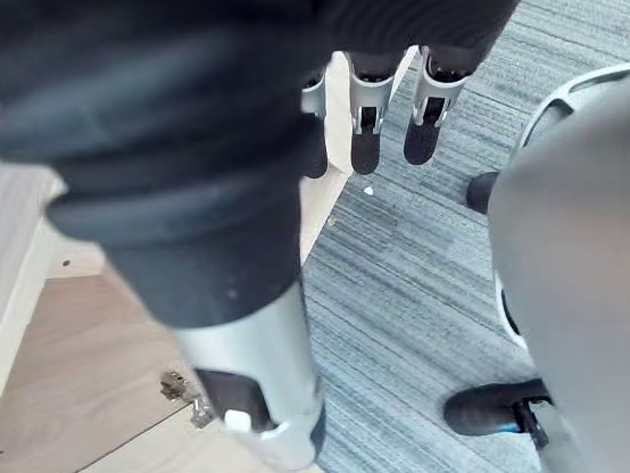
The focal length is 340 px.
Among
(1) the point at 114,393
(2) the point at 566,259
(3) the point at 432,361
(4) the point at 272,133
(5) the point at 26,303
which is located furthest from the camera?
(3) the point at 432,361

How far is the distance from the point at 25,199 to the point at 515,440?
26.02 inches

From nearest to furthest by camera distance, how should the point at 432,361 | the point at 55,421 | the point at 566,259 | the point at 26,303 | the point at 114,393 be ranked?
the point at 566,259, the point at 26,303, the point at 55,421, the point at 114,393, the point at 432,361

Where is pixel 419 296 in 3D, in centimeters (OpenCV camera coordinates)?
(17.4, 10.0, 56.8)

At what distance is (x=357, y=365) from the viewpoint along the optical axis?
59.7 cm

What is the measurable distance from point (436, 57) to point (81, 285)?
689 millimetres

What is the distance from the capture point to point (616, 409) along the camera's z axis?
0.115 metres

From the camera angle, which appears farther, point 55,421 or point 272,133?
point 55,421

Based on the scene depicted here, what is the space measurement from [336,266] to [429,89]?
490mm

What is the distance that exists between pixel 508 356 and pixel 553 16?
52.1 centimetres

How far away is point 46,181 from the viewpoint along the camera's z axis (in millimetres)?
201

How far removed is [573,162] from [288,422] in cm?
13.5

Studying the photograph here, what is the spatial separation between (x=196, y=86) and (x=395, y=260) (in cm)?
56.9

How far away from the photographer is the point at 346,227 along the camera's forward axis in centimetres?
61.4

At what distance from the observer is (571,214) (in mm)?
125

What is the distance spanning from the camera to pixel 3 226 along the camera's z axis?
0.667 ft

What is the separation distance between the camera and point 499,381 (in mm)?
524

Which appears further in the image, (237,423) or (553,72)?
(553,72)

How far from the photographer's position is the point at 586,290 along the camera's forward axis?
12.0cm

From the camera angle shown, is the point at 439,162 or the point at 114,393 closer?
the point at 114,393

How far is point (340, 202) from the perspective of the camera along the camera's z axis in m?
0.619

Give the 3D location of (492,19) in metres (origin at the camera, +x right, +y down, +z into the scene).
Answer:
(0.034, -0.041, 0.065)

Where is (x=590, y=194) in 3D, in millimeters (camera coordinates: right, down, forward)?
(97, -15, 119)
